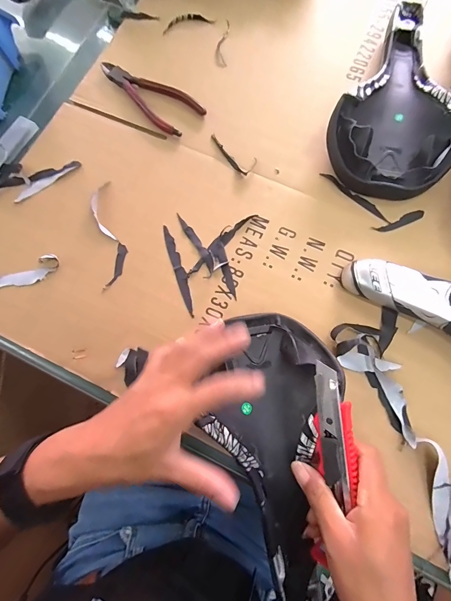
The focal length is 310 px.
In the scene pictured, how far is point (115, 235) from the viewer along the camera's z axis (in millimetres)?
362

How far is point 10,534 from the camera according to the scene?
9.74 inches

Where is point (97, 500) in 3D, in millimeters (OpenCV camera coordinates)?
(-177, 277, 434)

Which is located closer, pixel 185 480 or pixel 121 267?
pixel 185 480

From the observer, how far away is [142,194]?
373 millimetres

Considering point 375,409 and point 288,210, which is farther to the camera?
point 288,210

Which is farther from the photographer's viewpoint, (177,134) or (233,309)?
(177,134)

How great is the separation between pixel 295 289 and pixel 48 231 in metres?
0.29

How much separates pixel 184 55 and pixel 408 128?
30.3cm

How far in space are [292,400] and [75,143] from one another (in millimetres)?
394

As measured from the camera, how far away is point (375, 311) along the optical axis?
329 millimetres

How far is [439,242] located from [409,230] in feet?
0.11

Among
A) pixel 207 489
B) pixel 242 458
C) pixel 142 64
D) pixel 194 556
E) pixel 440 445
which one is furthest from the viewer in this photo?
pixel 142 64

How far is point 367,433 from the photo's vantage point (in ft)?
1.00

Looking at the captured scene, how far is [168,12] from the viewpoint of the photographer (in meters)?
0.45

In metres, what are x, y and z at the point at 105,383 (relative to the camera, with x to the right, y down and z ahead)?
(-0.123, 0.085, 0.321)

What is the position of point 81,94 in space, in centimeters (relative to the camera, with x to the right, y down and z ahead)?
(-18.8, -26.9, 41.1)

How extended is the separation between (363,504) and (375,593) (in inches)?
1.86

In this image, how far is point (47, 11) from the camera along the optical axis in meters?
0.50

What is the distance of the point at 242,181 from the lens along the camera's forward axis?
1.236 feet

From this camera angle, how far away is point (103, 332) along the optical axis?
339 millimetres

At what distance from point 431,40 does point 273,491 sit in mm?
582

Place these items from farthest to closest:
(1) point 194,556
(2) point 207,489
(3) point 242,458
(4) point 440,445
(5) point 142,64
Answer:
(5) point 142,64, (1) point 194,556, (4) point 440,445, (3) point 242,458, (2) point 207,489
